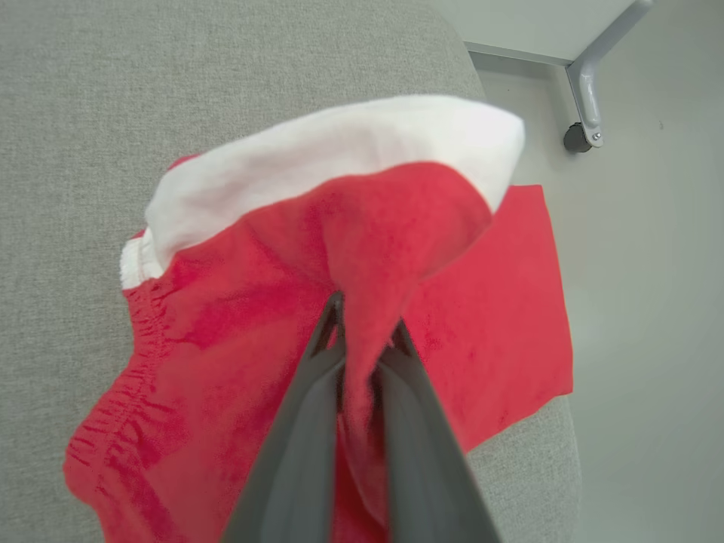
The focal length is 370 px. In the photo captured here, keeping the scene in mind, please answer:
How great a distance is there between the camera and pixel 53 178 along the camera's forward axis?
0.628ft

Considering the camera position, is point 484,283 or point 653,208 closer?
point 484,283

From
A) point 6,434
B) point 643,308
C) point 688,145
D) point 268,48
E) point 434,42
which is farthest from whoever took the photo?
point 688,145

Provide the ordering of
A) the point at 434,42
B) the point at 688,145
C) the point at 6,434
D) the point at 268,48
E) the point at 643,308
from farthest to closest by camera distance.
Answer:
the point at 688,145 > the point at 643,308 > the point at 434,42 > the point at 268,48 > the point at 6,434

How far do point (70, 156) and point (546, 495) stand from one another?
1.173 ft

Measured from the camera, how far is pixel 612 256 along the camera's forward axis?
0.62 metres

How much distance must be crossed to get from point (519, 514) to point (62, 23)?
428 mm

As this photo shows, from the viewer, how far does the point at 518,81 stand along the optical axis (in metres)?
0.78

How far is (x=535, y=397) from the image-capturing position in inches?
9.17

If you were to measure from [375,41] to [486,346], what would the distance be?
0.830ft

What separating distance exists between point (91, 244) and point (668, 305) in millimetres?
787

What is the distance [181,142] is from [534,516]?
32.2 centimetres

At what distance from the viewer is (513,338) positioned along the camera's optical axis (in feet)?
0.77

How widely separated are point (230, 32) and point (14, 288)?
0.21m

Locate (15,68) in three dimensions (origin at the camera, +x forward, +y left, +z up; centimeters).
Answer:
(20.1, 20.7, 12.2)

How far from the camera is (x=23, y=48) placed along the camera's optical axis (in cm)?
20.6

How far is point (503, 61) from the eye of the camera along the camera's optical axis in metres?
0.87

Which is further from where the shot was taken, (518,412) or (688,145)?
(688,145)

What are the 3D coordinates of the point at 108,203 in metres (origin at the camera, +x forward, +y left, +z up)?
(0.198, 0.141, 0.038)

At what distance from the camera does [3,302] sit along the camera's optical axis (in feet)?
0.56

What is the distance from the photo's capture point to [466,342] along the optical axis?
22.2 centimetres

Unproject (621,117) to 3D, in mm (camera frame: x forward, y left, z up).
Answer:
(708, -490, 292)

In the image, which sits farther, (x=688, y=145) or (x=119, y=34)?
(x=688, y=145)
